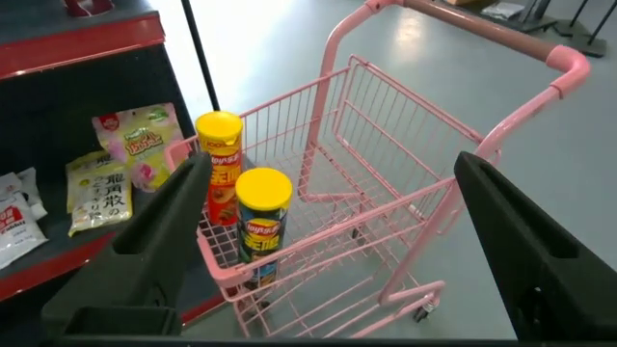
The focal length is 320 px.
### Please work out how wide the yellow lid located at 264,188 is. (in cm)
7 centimeters.

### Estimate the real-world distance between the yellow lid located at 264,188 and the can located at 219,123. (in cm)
16 centimeters.

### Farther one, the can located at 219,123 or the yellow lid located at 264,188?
The can.

